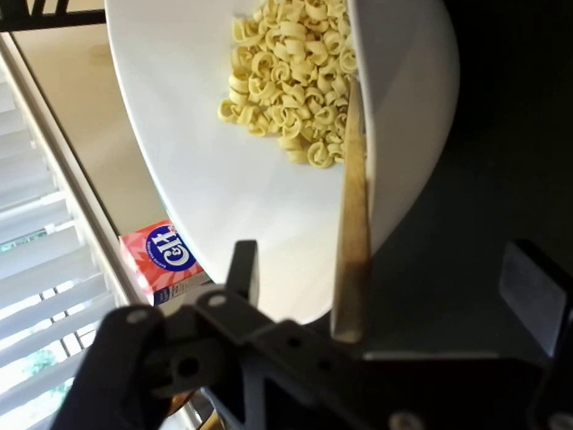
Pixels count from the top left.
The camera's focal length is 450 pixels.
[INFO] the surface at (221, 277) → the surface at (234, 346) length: 0.273 meters
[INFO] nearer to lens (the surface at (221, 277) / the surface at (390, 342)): the surface at (221, 277)
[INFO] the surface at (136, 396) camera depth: 0.086 meters
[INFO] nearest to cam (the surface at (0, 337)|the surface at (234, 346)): the surface at (234, 346)
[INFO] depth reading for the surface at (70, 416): 0.080 meters
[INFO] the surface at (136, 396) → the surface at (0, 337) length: 1.034 meters
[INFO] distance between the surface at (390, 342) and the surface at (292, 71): 0.297 meters
